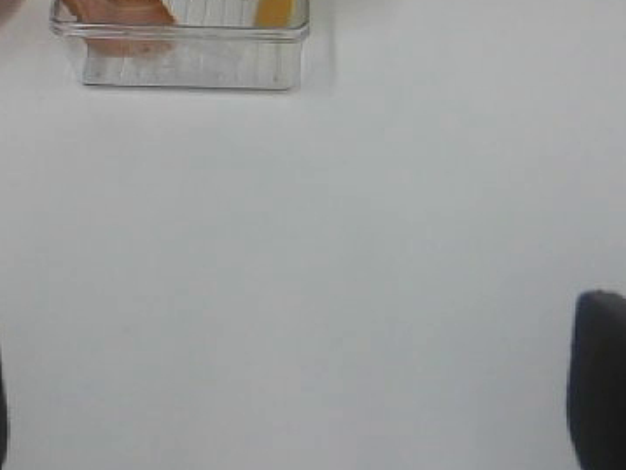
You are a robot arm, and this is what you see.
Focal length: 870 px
Question: Estimate how far the spot at column 609, row 348 lies from the spot at column 534, row 154 in the physical scene. Tell me briefly.
Answer: 351 millimetres or so.

Question: How far would I have to move to get from the spot at column 348, row 357 to the spot at column 376, row 137 in a straight line? Tell me briefly.
Answer: They're about 125 millimetres apart.

Question: I need the actual distance from the spot at column 109, row 315 to the spot at column 490, row 154, not the on-screen one. Tell me briefly.
Answer: approx 205 millimetres

Question: Which is closer to where the photo was taken from, the spot at column 376, row 137 or the spot at column 109, row 315? Tell me briefly.
Answer: The spot at column 109, row 315 is closer.

